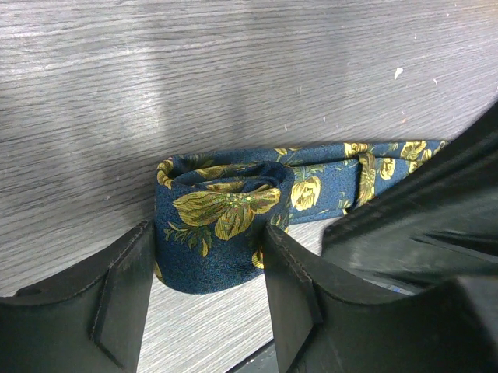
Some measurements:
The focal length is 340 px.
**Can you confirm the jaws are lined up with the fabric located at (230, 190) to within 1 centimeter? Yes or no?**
no

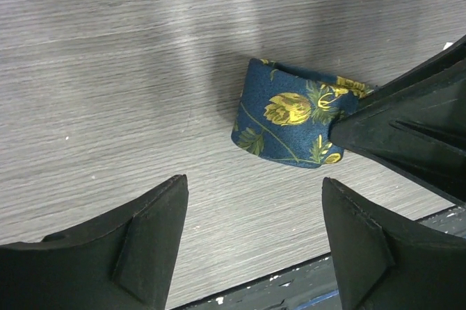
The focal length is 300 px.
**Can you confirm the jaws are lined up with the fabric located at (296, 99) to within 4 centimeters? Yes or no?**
yes

